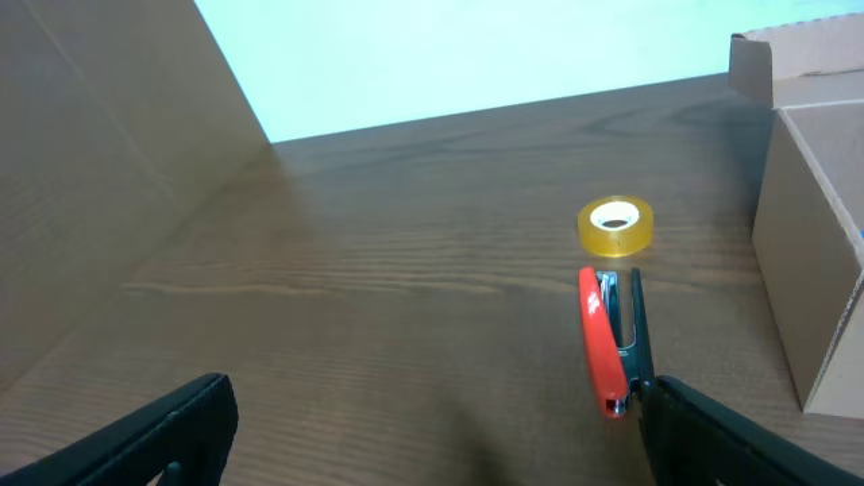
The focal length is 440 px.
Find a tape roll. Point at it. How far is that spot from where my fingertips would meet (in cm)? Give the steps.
Where the fingertips would meet: pixel (430, 398), depth ~ 9.5 cm
Tape roll: pixel (616, 220), depth ~ 34.3 cm
Forward = object depth - fingertip depth = 34.3 - 9.5 = 24.8 cm
Right of the fingertips ~ 14.3 cm
Down from the fingertips ~ -5.2 cm
Distance = sqrt(forward**2 + right**2 + down**2) = sqrt(24.8**2 + 14.3**2 + (-5.2)**2) = 29.1 cm
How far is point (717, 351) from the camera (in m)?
0.250
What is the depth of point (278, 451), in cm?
27.9
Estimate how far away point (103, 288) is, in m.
0.494
